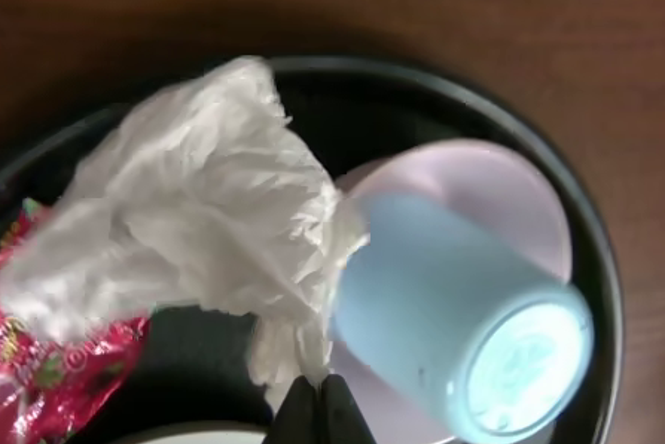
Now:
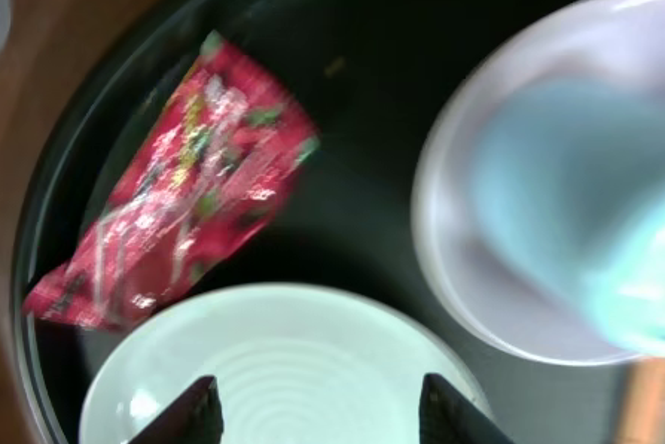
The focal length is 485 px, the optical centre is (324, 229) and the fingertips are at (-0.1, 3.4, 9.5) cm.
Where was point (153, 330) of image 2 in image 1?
out of view
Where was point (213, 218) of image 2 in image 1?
[61, 383]
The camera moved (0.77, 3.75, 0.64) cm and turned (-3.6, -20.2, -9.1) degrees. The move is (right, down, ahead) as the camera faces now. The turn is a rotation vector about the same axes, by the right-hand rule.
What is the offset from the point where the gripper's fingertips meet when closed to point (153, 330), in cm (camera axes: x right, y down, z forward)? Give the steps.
Match in image 1: out of view, so can't triangulate
Depth: about 20.6 cm
Right of the camera = (x - centre x) * depth / focal length = (153 - 324) * 20.6 / 485 = -7.3 cm
Down from the camera = (y - centre y) * depth / focal length = (330 - 229) * 20.6 / 485 = 4.3 cm
Offset = (right, down, depth) - fingertips = (-7.3, 4.3, 20.6) - (-0.1, 3.4, 9.5) = (-7.2, 0.9, 11.1) cm
If I closed now, would that point be between the fingertips? no
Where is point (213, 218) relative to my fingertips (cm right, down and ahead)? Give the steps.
Match in image 1: (61, 383)
Lens distortion: small
Without the rotation = (61, 383) rotated by (3.6, 20.2, 9.1) degrees = (240, 309)
Shift in y = 309 - 218 = 91 px
Pixels from centre = 309 - 229 = 80 px
Depth = (focal length * move down - pixels from centre * move ahead) / shift = (485 * 3.75 - 80 * 0.64) / 91 = (1818.75 - 51.2) / 91 = 1767.55 / 91 = 19.4 cm
Right of the camera = (x - centre x) * depth / focal length = (213 - 324) * 19.4 / 485 = -4.4 cm
Down from the camera = (y - centre y) * depth / focal length = (218 - 229) * 19.4 / 485 = -0.4 cm
Offset = (right, down, depth) - fingertips = (-4.4, -0.4, 19.4) - (-0.1, 3.4, 9.5) = (-4.3, -3.8, 9.9) cm
If I closed now, would that point be between the fingertips? no
